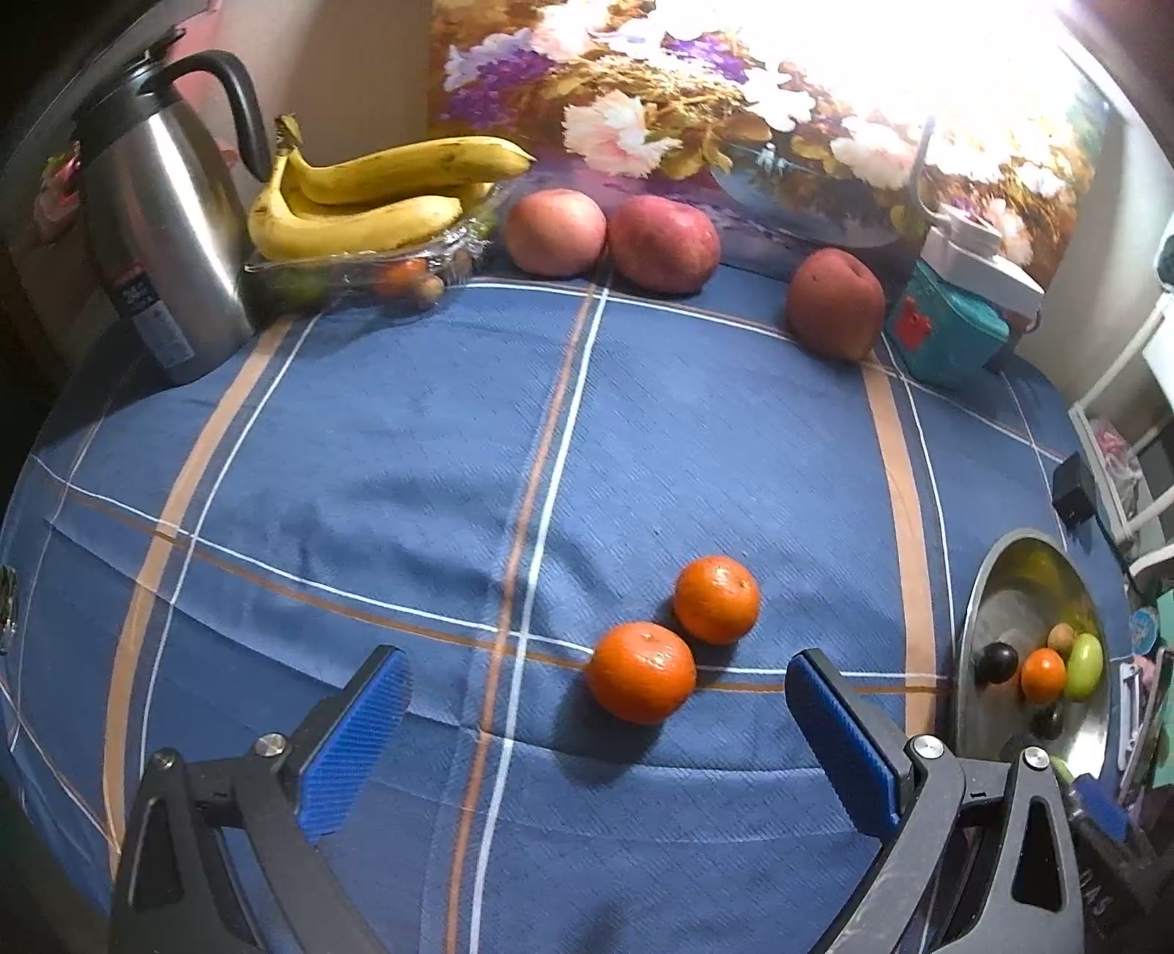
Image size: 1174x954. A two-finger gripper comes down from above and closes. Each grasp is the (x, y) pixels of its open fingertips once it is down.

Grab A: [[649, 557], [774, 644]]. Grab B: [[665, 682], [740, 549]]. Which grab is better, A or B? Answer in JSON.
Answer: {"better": "A", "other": "blocked"}

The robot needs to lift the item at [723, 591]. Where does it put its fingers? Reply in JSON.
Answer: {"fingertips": [[666, 555], [751, 660]]}

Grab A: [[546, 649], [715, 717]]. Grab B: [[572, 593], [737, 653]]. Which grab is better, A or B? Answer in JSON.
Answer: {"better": "A", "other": "slips"}

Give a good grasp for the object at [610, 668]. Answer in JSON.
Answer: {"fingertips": [[597, 611], [675, 740]]}

